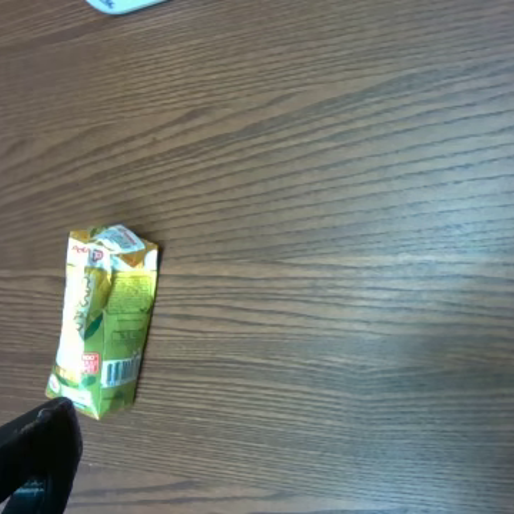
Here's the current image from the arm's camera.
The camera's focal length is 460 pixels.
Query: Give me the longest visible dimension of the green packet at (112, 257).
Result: 13.9 cm.
